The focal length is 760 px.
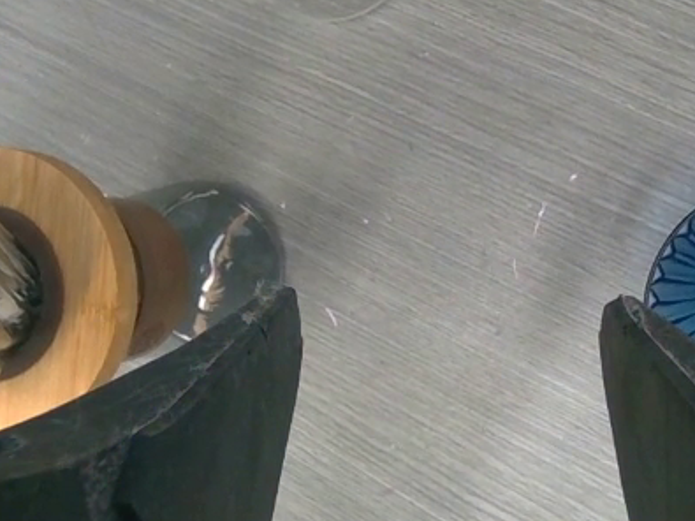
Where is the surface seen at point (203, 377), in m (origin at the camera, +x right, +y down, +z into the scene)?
(-0.018, 0.015, 0.103)

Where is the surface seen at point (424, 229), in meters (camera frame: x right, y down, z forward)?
(0.039, -0.015, 0.370)

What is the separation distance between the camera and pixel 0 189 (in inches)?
10.90

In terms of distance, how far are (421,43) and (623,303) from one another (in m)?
0.26

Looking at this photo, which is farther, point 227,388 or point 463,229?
point 463,229

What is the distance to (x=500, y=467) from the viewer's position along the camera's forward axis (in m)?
0.36

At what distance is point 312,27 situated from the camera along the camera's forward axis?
386 millimetres

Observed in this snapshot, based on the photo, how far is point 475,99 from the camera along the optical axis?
0.36 m

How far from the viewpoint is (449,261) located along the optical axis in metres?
0.37

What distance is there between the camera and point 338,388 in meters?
0.39

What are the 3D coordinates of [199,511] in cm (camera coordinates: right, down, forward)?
(-1.8, 3.1, 9.9)

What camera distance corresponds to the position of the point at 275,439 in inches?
5.32

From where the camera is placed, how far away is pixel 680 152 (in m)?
0.33

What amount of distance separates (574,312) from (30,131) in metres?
0.31

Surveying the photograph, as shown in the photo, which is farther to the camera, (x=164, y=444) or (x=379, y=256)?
(x=379, y=256)

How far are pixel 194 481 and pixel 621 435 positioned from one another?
71mm

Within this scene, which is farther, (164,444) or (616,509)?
(616,509)

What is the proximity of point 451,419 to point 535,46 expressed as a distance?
183 millimetres

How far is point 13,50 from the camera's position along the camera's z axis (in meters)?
0.45

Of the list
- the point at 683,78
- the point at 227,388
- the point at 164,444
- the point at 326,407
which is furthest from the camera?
the point at 326,407

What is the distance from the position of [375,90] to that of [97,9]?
0.17 meters

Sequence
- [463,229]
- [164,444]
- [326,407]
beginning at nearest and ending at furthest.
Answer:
[164,444], [463,229], [326,407]

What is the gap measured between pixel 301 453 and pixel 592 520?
0.15m
